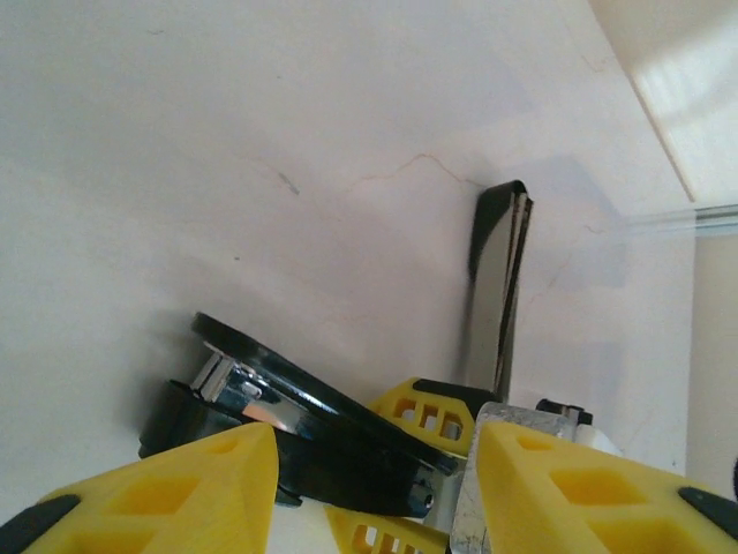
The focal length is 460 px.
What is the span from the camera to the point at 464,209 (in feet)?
0.970

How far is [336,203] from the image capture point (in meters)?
0.220

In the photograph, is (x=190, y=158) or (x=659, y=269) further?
(x=659, y=269)

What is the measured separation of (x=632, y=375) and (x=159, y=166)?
0.545m

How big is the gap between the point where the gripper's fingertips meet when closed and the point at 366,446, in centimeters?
9.7

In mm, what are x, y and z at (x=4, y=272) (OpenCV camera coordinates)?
(-108, -1, 132)

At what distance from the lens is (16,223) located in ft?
0.441

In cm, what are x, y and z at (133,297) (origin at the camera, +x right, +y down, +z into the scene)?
(-8.2, 0.7, 15.6)

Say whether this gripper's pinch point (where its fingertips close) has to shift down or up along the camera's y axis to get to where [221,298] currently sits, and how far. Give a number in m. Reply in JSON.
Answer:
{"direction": "up", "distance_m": 0.026}

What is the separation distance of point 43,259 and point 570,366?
1.298 ft

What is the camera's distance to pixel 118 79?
0.155 m

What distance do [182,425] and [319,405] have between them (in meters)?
0.047

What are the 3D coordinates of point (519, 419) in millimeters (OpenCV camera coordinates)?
(59, 56, 178)

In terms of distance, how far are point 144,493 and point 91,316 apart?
0.098 meters

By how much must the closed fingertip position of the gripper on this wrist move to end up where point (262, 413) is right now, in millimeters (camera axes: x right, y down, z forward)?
(-39, 14, 66)

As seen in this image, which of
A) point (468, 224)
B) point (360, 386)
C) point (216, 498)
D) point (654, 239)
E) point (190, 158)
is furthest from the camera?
point (654, 239)

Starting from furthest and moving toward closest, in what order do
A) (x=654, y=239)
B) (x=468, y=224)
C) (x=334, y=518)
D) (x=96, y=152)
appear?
1. (x=654, y=239)
2. (x=468, y=224)
3. (x=334, y=518)
4. (x=96, y=152)

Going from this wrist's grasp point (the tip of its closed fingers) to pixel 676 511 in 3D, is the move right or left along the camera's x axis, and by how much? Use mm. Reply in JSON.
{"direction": "right", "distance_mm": 38}

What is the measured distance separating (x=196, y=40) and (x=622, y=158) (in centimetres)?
49.8

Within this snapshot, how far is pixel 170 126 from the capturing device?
16.7 centimetres

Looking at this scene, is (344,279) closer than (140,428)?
No

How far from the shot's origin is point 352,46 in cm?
23.1

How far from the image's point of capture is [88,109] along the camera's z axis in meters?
0.148

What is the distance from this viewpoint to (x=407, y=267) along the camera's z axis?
25.6 cm

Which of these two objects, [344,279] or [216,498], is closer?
[216,498]

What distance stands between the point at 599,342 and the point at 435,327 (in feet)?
0.876

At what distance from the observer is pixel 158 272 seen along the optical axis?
162 millimetres
